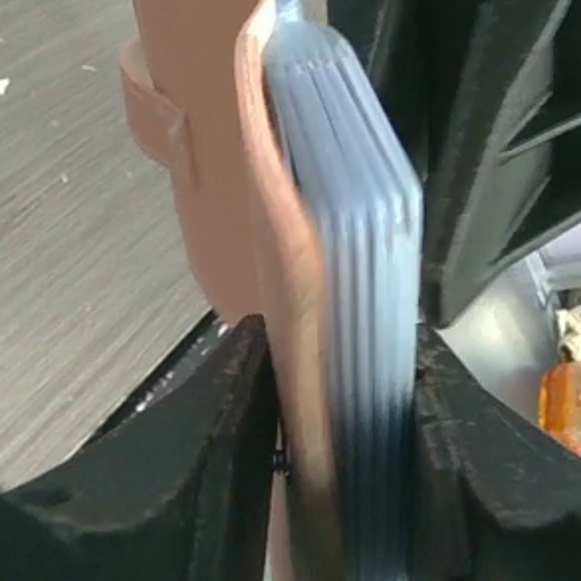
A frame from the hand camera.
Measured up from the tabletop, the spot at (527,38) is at 14.1 inches.
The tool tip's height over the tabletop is 12.9 inches.
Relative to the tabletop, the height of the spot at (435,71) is 13.1 inches.
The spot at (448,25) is 13.3 inches above the tabletop.
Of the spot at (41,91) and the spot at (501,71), the spot at (41,91) is lower.
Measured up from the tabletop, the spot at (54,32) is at 0.0 inches.
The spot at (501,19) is 13.9 inches above the tabletop.
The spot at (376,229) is 14.3 inches above the tabletop.
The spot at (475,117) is 13.7 inches above the tabletop.
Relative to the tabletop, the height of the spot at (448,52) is 13.2 inches.
